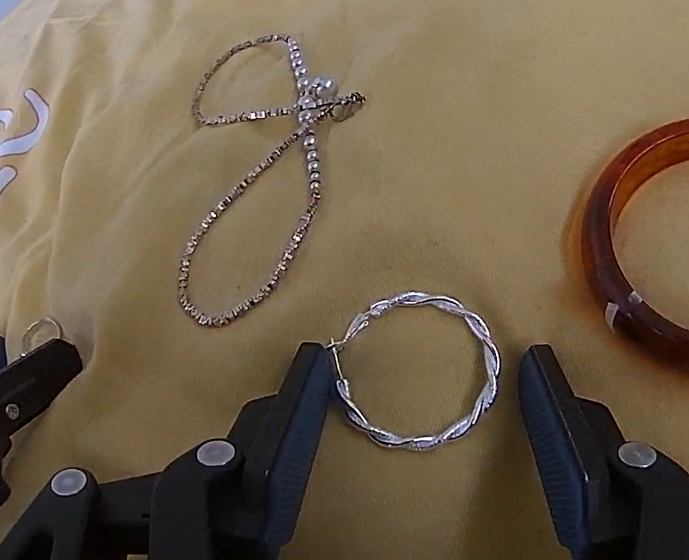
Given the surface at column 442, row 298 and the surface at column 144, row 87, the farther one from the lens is the surface at column 144, row 87.
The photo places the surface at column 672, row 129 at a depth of 113 millimetres.
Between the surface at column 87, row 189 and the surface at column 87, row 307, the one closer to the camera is the surface at column 87, row 307.
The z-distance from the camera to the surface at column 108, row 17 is 303 millimetres.
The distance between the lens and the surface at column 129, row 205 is 180 millimetres.
